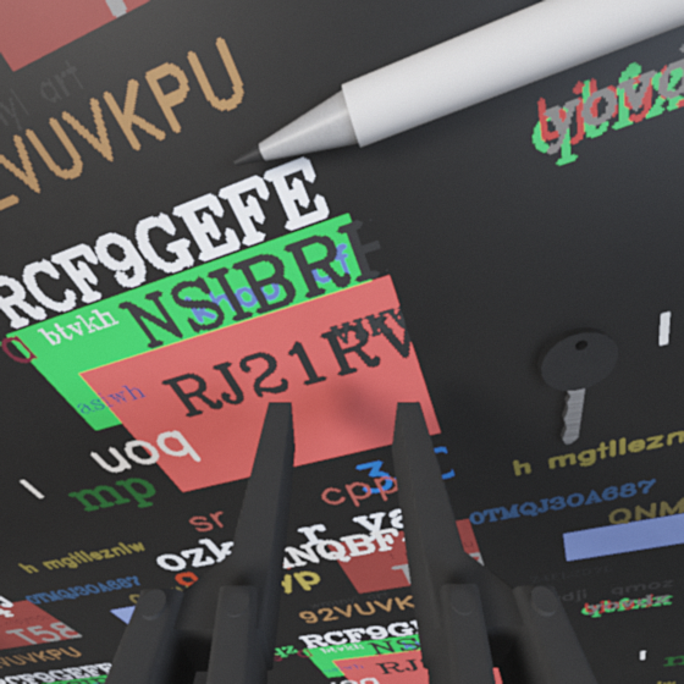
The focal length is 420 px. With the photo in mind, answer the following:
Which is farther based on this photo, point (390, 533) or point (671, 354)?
point (390, 533)

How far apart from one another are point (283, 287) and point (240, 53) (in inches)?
2.42

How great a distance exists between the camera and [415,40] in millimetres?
97

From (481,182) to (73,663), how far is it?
0.41 meters

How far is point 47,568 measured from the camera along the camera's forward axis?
231 millimetres

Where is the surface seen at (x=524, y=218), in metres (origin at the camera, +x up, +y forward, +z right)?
(0.035, 0.119, 0.052)

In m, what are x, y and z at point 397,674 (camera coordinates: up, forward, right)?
(-0.238, 0.300, 0.040)

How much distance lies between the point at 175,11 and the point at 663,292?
6.08 inches

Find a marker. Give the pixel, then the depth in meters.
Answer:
[470,71], 0.088 meters

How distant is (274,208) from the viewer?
0.12 m

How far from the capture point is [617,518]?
194 millimetres

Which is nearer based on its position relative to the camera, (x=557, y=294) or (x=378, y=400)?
(x=557, y=294)

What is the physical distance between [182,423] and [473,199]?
133mm

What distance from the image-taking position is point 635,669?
0.29 meters

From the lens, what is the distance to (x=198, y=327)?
14.2cm

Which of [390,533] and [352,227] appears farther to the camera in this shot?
[390,533]

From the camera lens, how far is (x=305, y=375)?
0.499 ft

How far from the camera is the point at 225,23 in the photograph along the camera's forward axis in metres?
0.10
